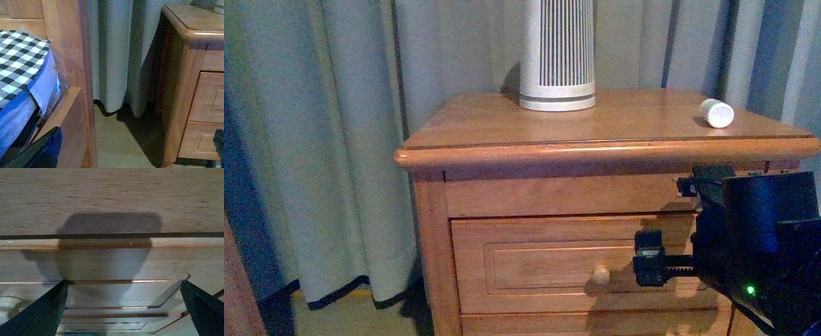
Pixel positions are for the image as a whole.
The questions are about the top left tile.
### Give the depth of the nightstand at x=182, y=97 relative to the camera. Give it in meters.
0.45 m.

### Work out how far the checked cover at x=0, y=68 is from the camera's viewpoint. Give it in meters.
0.25 m.

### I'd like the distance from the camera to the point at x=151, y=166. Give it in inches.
26 in.

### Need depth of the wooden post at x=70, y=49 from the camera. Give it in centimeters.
34 cm.

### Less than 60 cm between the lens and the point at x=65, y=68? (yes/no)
Yes.

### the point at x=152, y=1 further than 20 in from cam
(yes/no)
Yes.

